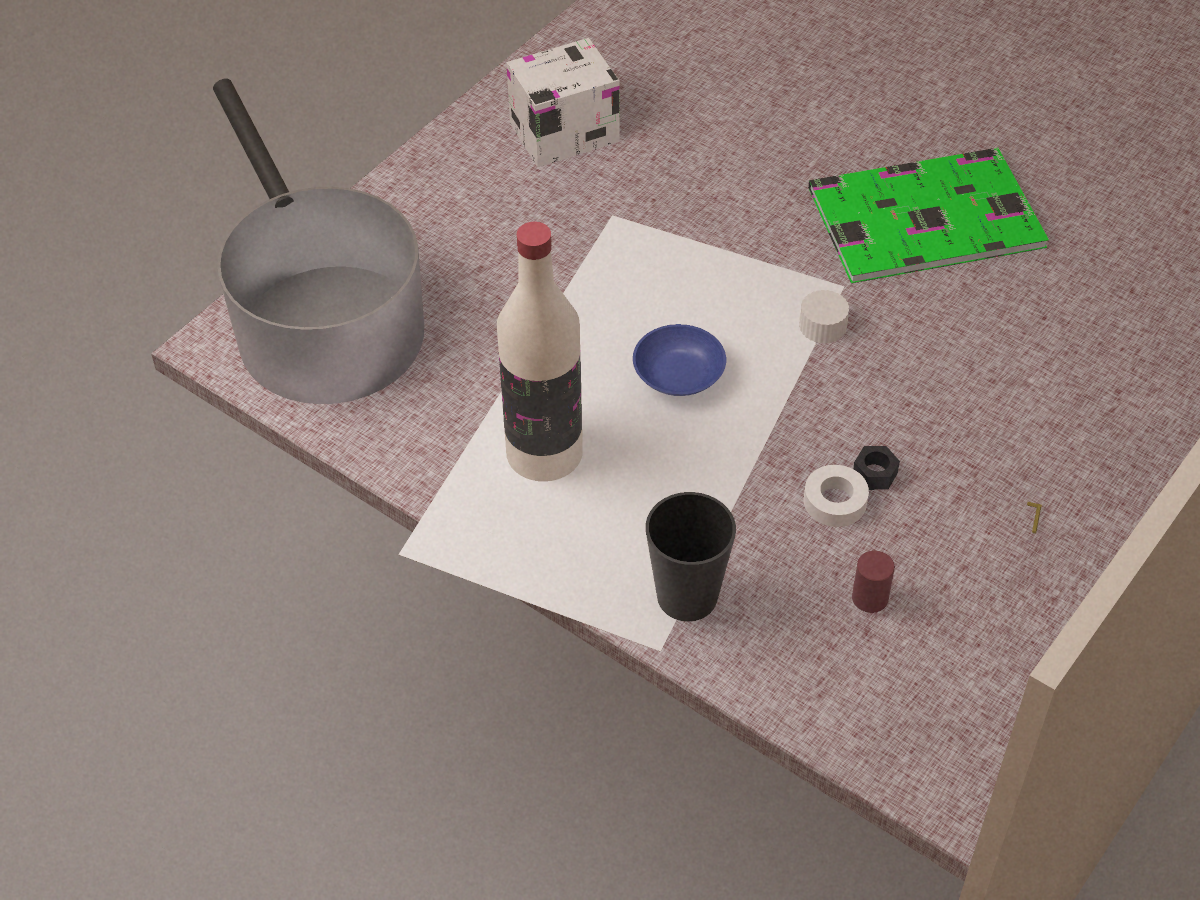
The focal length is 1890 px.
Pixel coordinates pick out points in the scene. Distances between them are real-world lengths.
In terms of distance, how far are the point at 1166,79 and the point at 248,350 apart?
1120 mm

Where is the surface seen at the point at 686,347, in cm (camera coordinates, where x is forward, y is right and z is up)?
(195.2, 8.9, 10.6)

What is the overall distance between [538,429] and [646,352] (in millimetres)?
200

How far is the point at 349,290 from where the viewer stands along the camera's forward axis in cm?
201.3

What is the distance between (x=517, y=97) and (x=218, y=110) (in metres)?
1.424

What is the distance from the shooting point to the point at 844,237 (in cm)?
204.5

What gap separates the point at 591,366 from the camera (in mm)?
1947

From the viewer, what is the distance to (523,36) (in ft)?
11.544

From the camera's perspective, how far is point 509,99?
84.64 inches

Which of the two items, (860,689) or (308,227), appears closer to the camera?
(860,689)

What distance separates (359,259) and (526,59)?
305mm

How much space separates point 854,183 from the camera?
6.883 feet

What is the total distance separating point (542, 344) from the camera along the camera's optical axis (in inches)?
67.08

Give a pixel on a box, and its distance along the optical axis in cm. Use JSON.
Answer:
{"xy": [563, 101], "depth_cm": 207.8}

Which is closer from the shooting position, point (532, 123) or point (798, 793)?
point (532, 123)

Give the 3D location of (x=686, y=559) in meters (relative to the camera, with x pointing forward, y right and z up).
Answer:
(1.767, 0.081, -0.102)

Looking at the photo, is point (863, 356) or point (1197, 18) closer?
point (863, 356)

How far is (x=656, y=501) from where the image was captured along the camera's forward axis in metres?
1.836
